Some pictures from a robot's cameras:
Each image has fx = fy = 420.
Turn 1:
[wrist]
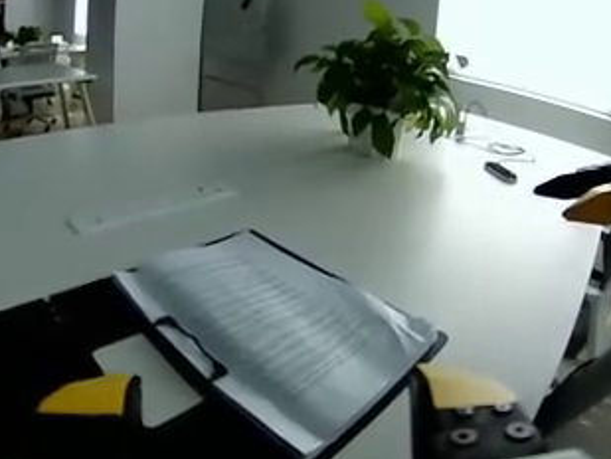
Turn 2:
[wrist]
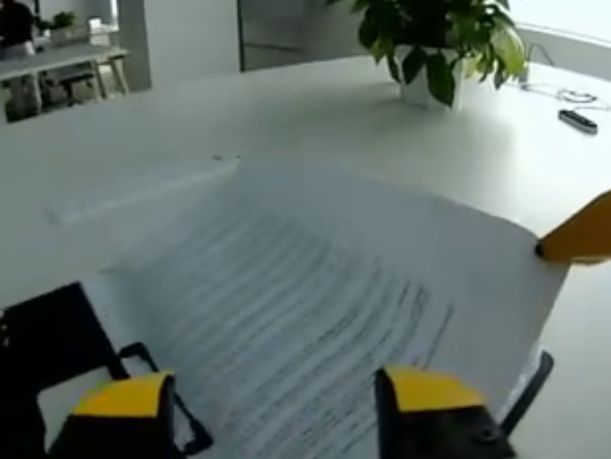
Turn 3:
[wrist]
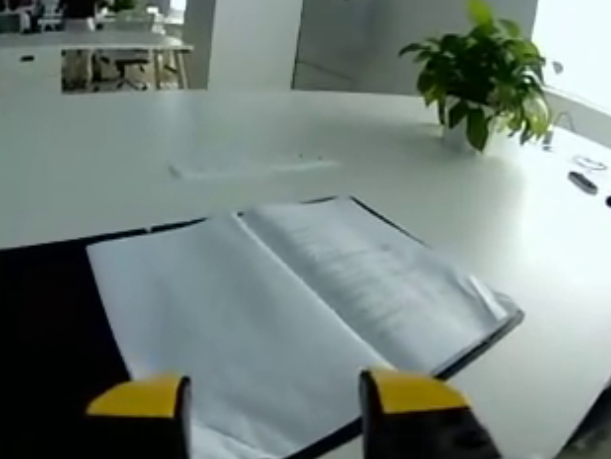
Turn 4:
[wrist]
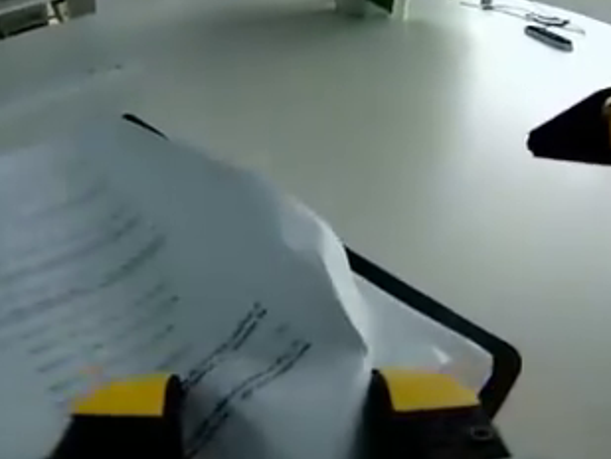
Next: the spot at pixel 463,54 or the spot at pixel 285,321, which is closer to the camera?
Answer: spot at pixel 285,321
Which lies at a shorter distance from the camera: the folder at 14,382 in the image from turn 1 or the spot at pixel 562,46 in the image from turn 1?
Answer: folder at 14,382 in the image from turn 1
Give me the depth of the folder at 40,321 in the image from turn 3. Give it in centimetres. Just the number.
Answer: 30.1
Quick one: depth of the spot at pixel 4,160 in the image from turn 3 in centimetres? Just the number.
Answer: 54.3
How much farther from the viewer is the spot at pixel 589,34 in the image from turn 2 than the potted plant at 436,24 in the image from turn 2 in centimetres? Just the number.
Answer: 99.9
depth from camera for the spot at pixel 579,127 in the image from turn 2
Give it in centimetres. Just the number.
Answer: 73.3
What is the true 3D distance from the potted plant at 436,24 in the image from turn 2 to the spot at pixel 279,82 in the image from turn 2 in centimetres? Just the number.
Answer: 47.3
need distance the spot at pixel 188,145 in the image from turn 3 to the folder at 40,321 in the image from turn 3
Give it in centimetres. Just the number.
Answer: 48.1
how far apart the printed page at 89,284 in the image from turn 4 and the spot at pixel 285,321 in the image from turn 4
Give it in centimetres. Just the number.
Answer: 8.0
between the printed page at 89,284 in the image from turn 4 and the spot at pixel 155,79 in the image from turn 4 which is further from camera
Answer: spot at pixel 155,79 in the image from turn 4
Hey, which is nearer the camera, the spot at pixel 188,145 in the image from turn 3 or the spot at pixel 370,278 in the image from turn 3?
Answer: spot at pixel 370,278 in the image from turn 3
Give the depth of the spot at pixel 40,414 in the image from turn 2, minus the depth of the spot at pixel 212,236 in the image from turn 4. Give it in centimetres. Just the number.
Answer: 3.5
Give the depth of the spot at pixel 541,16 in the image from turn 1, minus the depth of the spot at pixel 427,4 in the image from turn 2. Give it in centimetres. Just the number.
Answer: 123.8
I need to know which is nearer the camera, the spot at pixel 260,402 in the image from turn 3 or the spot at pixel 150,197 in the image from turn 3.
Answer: spot at pixel 260,402 in the image from turn 3
